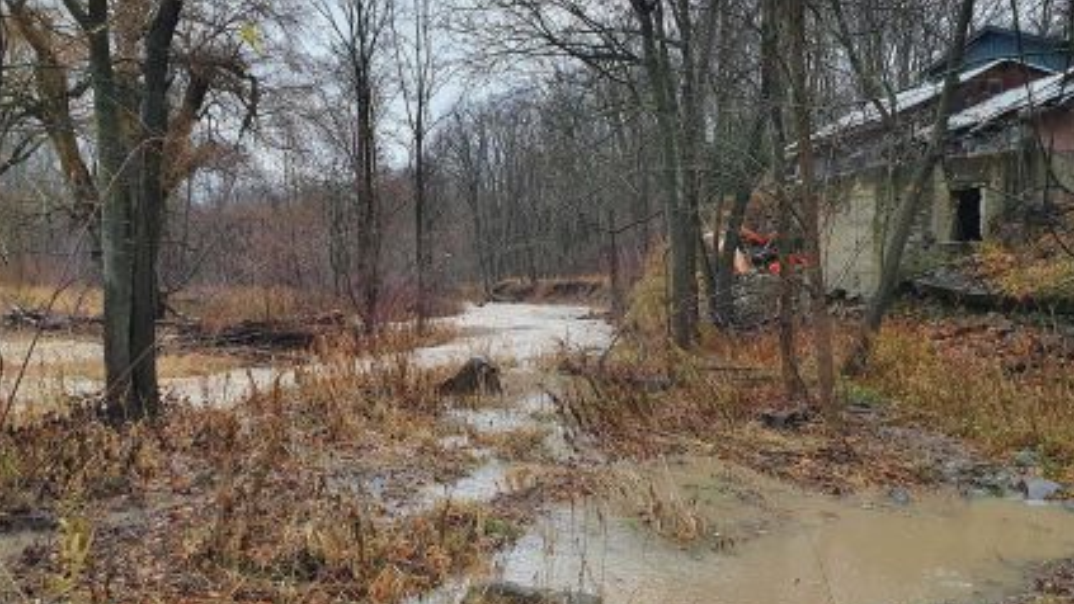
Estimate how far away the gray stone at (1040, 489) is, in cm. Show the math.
Edges: (1023, 489), (1062, 489)
Real size ≈ 30.5 cm
Size in pixels = 1062 − 1023 = 39 px
Focal length ≈ 960 px
Depth = focal length × real size / size in pixels = 960 × 30.5 / 39 = 750.8 cm
